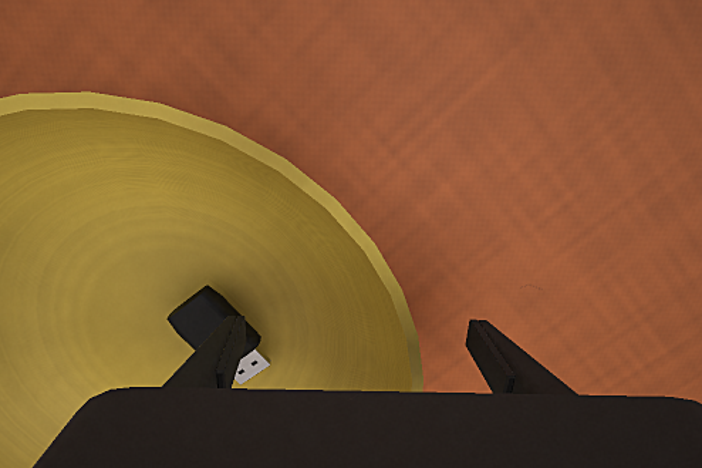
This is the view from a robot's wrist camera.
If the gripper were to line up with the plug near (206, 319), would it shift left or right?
Left!

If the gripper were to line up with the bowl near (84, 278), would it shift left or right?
Left!

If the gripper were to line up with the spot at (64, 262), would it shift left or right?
Left!

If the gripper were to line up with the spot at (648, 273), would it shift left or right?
Right!

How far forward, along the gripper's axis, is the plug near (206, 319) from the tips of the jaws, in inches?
0.5 in forward.

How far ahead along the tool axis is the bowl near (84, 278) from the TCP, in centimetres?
Still 2.0 cm.

